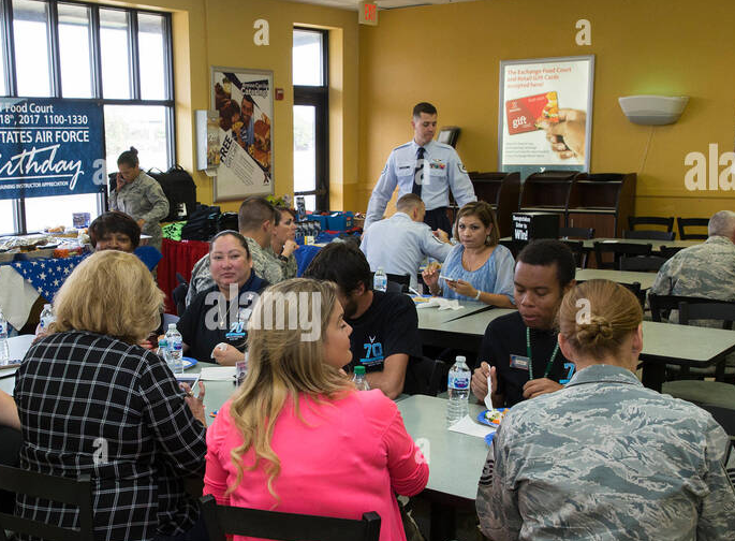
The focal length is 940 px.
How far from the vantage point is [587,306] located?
84.6 inches

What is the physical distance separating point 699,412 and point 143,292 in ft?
5.09

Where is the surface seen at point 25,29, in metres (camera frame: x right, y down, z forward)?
(-3.22, -2.26, 8.76)

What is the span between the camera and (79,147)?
913 cm

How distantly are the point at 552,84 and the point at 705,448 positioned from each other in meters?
10.4

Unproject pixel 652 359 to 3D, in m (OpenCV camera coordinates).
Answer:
(1.27, 0.41, 4.36)

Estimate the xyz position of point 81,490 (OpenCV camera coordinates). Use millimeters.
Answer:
(-731, 559, 2295)

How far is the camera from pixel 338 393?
88.9 inches

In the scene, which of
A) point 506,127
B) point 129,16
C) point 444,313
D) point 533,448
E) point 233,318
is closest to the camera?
point 533,448

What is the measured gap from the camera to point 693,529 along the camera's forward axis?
1974 mm

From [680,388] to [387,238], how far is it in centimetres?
212

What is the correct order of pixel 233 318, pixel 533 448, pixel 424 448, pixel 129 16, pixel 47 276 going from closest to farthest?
1. pixel 533 448
2. pixel 424 448
3. pixel 233 318
4. pixel 47 276
5. pixel 129 16

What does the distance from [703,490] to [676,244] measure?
7.08 meters

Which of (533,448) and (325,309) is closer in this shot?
(533,448)

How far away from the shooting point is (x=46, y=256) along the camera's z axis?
7692mm

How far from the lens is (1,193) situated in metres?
8.43

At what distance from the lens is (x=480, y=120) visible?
40.6 feet

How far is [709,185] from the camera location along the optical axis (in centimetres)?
1109

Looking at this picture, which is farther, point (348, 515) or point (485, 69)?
point (485, 69)

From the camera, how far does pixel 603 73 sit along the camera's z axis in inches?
456

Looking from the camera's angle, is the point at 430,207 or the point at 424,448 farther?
the point at 430,207

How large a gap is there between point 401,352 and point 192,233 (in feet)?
17.9

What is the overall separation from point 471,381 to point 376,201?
4443 millimetres
